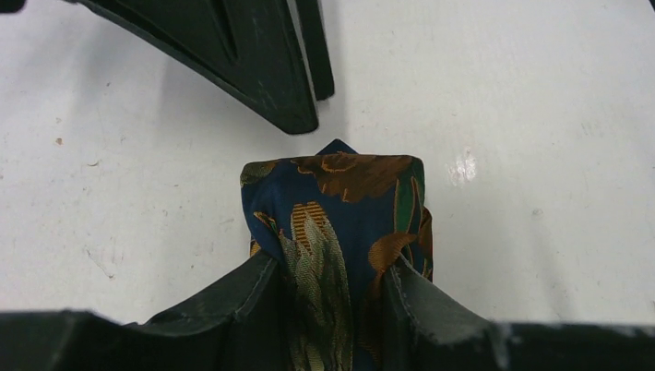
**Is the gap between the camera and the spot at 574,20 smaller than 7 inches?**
no

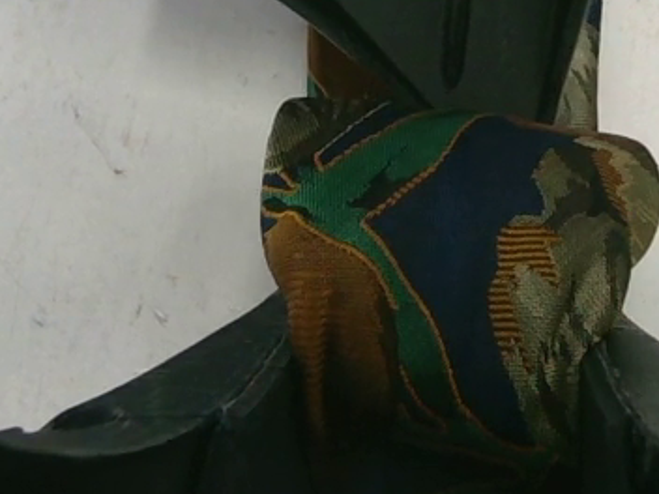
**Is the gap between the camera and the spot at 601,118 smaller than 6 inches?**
no

